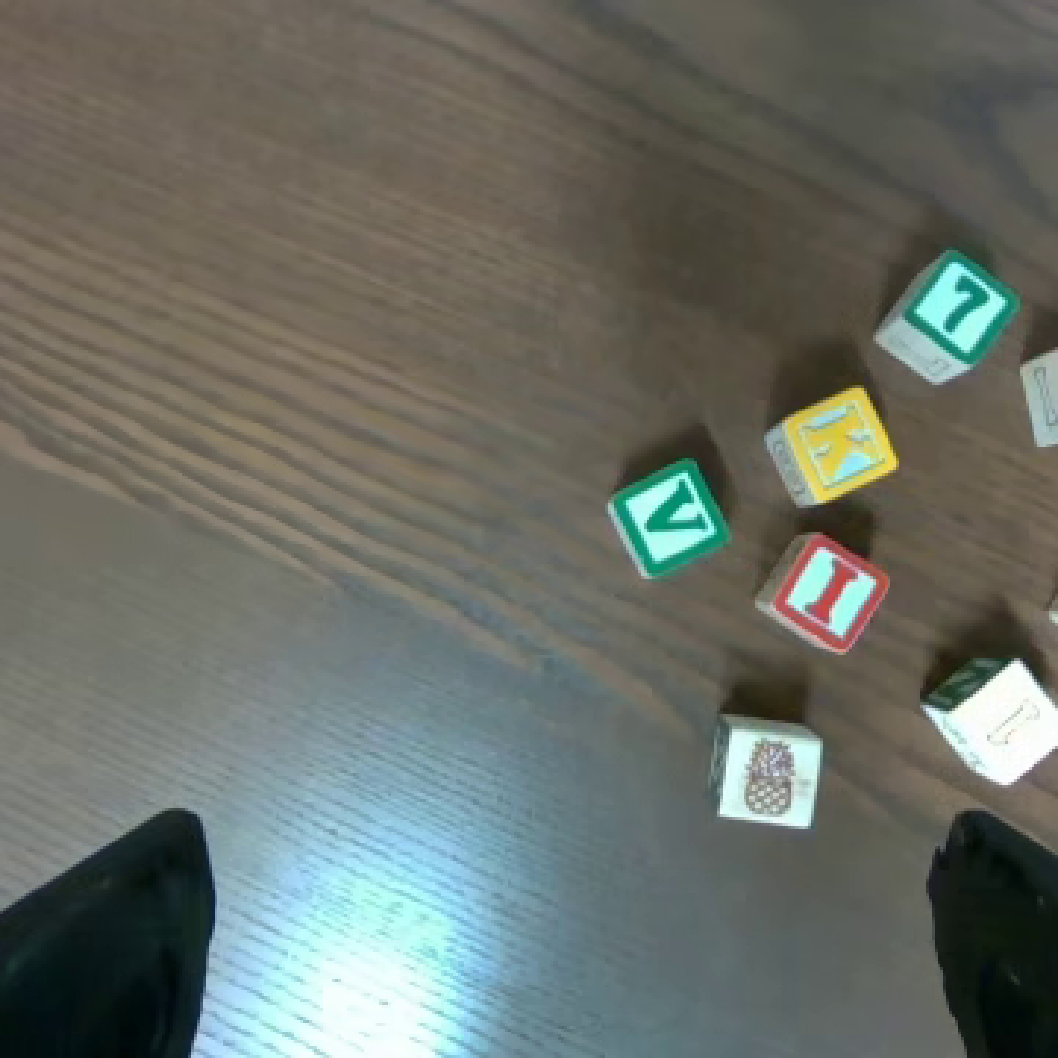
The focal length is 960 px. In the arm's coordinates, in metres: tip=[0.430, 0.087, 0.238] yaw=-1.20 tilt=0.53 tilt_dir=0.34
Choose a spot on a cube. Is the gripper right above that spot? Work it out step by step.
Cube: at (991, 709)
Spot straight below the gripper: (548, 675)
Error right in the image ≈ 0.144 m
Error up in the image ≈ -0.008 m
Image right, in the arm's axes = (cos(yaw), sin(yaw)) = (cos(-1.20), sin(-1.20)) = (0.362, -0.932)
Image up, in the arm's axes = (-sin(yaw), cos(yaw)) = (0.932, 0.362)
Move = error right × image right + error up × image up = 0.144 × (0.362, -0.932) + (-0.008) × (0.932, 0.362) = (0.045, -0.137) m
Target = tip + move = (0.430, 0.087) + (0.045, -0.137) = (0.475, -0.050) m
Length of the move = √(0.045² + (-0.137)²) = 0.144 m
Lined up (within 0.02 m)? 0.144 ≥ 0.02, so no
